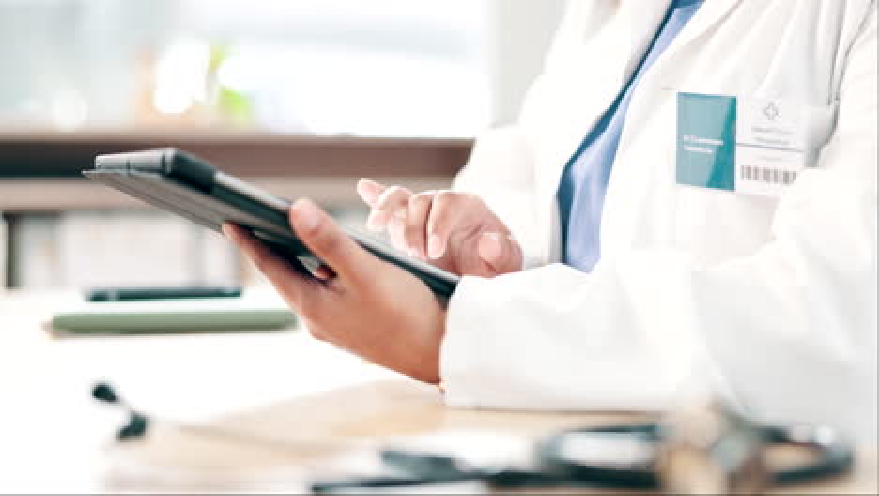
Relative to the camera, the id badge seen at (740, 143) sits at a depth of 44.9 inches.
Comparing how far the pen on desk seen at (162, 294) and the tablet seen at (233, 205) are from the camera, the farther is the pen on desk.
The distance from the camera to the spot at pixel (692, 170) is 47.2 inches.
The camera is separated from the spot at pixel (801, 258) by 36.6 inches.
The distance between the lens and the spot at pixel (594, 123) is 56.3 inches.
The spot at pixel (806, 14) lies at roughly 45.3 inches from the camera.
